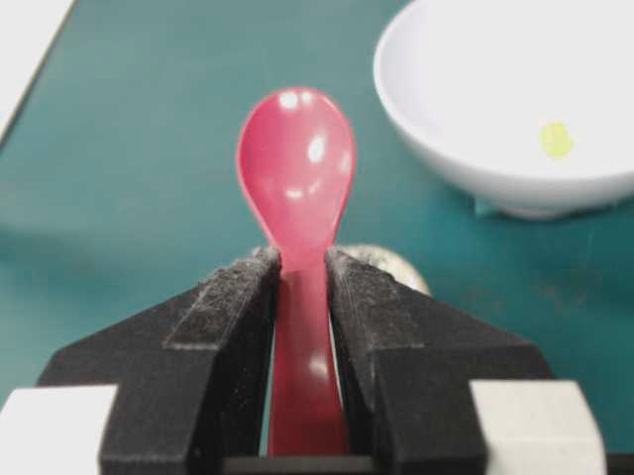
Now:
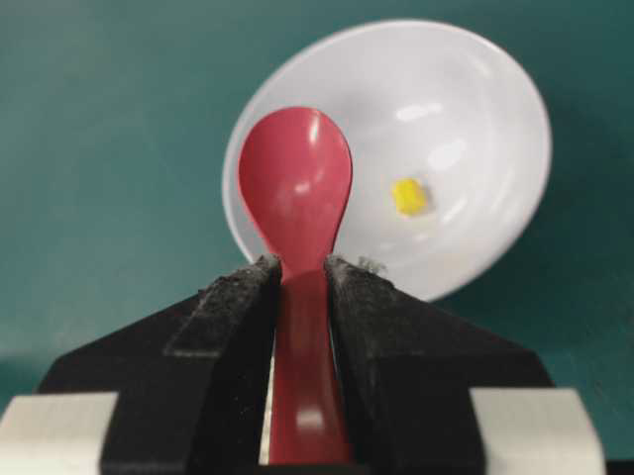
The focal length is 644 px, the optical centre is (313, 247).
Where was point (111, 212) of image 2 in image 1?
[212, 128]
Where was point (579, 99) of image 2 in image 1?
out of view
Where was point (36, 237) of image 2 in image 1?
[126, 138]
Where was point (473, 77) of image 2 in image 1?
out of view
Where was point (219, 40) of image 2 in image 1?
[354, 19]
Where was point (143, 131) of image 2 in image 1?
[262, 73]
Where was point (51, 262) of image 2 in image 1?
[135, 159]
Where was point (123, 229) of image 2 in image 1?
[221, 142]
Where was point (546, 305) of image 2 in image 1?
out of view
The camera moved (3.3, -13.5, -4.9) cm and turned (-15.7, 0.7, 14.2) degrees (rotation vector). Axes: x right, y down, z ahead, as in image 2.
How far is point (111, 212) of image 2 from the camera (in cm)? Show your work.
Same point in image 1: (212, 128)
Lens distortion: small
Corrected for the turn = (212, 128) rotated by (15.7, -0.7, -14.2) degrees = (143, -34)
Disparity in y = -34 - 212 = -246 px
Pixels from centre = -34 - 247 = -281 px
Depth = (focal length × move down - pixels from centre × move ahead) / disparity = (644 × (-13.5) - (-281) × (-4.9)) / (-246) = (-8694 - 1376.9) / (-246) = -10070.9 / (-246) = 40.9 cm
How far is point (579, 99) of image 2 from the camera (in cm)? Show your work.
Same point in image 1: out of view, so can't triangulate
Depth by eye ≈ 34.9 cm
